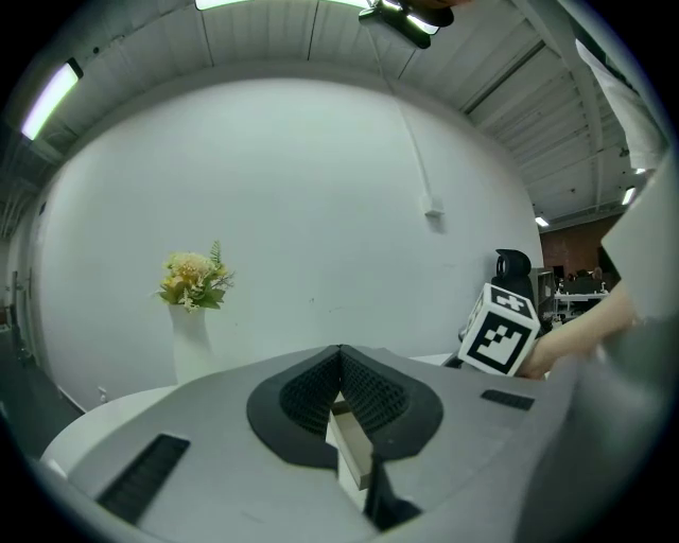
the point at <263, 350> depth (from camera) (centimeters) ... 44.3
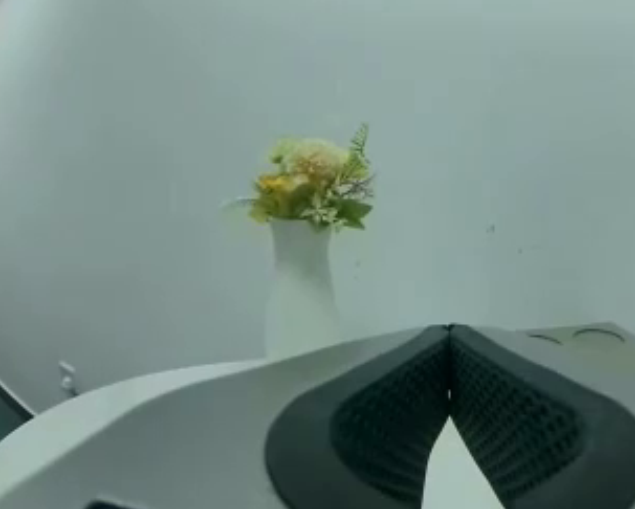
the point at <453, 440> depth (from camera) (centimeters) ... 31.7
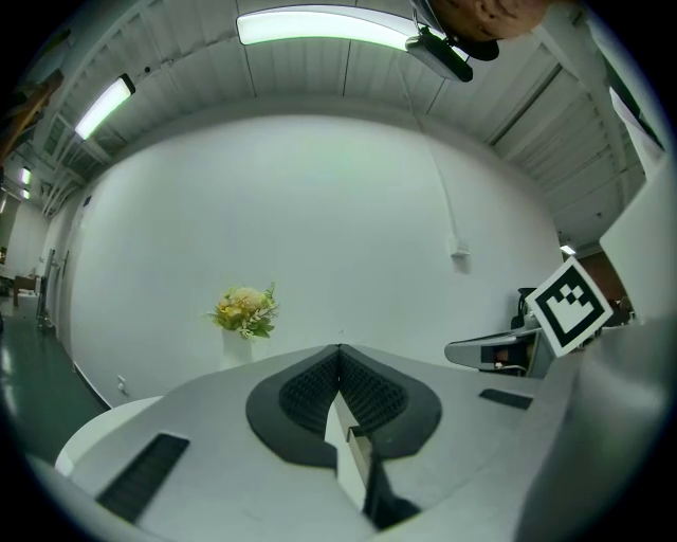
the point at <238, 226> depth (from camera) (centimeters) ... 58.7
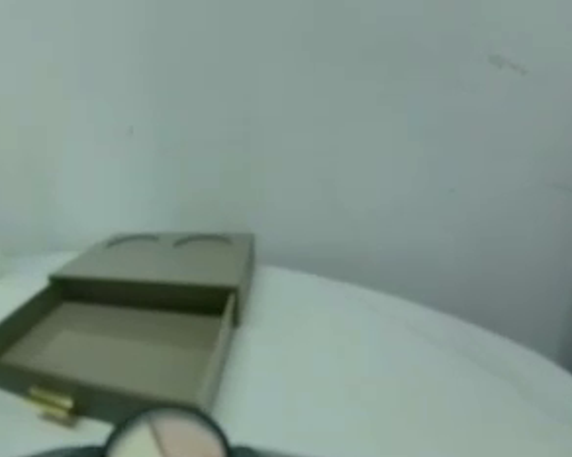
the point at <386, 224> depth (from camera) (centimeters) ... 47.4
